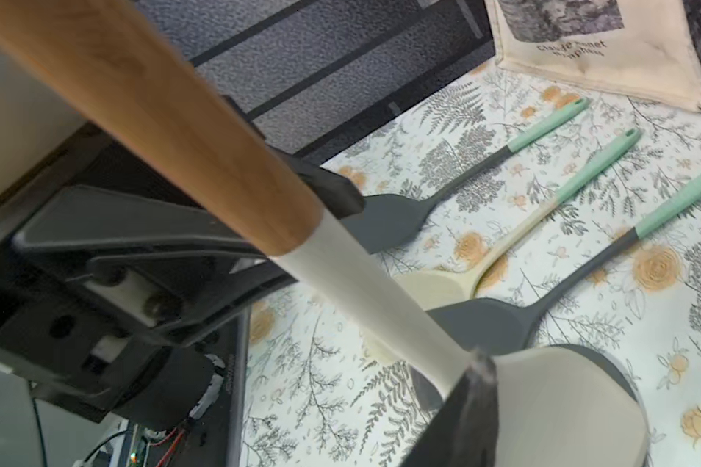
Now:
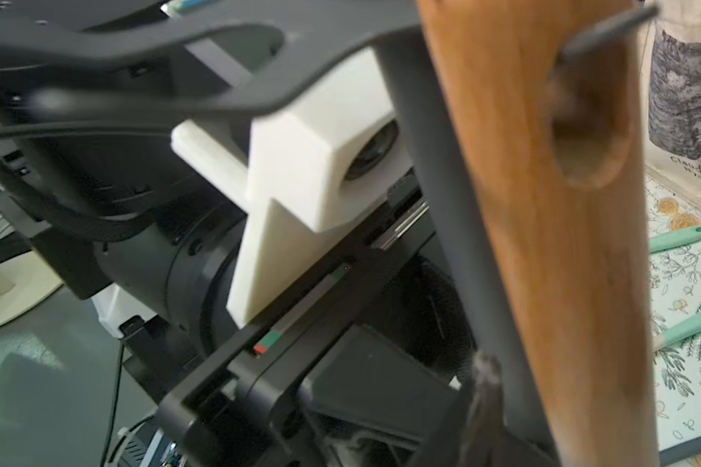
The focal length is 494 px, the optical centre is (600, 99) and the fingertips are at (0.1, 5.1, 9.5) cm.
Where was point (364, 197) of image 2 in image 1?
out of view
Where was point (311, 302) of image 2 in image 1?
[29, 187]
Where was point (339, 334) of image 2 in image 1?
[50, 196]
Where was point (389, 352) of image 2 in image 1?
[102, 196]
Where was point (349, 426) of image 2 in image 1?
[79, 258]
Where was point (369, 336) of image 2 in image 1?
[81, 190]
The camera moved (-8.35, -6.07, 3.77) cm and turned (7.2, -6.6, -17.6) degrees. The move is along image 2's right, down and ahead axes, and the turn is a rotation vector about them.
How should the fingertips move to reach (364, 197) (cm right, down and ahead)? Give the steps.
In image 1: out of view, so can't triangulate
Depth: about 11.5 cm
Right of the camera: about -5.5 cm
Down from the camera: about 2.1 cm
From the fingertips = (right, down, depth) - fingertips = (-5.5, 2.1, 11.5) - (0.1, 5.1, 9.5) = (-5.6, -3.0, 2.0) cm
Would the fingertips close on that exact spot? no
